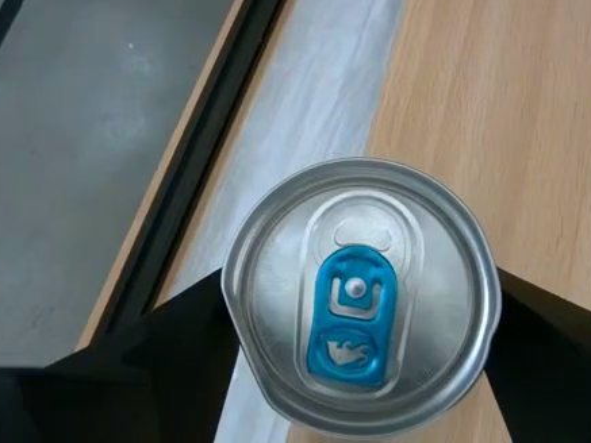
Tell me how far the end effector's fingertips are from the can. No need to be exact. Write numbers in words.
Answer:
Three centimetres
